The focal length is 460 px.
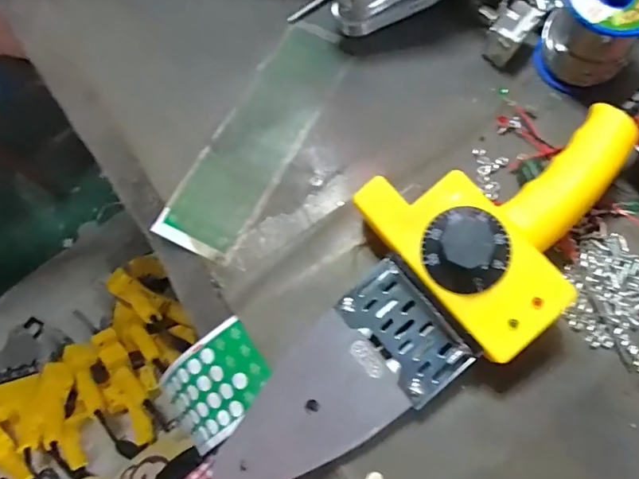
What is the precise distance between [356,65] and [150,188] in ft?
0.58

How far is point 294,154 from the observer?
0.33 m

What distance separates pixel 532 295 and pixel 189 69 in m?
0.28

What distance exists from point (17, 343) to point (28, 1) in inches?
35.93

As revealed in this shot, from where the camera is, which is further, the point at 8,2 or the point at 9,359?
the point at 9,359

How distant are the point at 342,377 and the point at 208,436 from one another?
113 mm

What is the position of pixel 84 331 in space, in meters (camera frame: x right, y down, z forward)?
(-0.519, 0.206, 1.085)

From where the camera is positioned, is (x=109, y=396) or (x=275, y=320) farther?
(x=109, y=396)

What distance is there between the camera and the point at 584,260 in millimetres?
286

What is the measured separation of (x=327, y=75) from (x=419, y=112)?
7.6 cm

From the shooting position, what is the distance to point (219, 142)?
341 millimetres

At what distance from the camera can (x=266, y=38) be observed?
363mm

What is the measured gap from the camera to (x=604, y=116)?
0.26 metres

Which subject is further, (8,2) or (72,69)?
(8,2)

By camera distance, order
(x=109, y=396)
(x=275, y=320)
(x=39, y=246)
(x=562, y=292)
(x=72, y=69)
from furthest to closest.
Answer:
1. (x=39, y=246)
2. (x=109, y=396)
3. (x=72, y=69)
4. (x=275, y=320)
5. (x=562, y=292)

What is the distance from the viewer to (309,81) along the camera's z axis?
1.144 ft

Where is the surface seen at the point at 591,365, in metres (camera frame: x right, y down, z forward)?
(0.169, 0.078, 0.267)

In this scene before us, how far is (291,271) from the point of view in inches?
11.94

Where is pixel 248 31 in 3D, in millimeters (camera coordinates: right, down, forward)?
(-53, -161, 364)

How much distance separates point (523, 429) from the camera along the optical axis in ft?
0.84

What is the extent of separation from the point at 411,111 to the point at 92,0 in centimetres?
25.0

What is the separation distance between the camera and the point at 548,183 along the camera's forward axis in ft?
0.86

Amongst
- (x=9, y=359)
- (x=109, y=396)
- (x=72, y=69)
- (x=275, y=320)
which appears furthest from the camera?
(x=9, y=359)
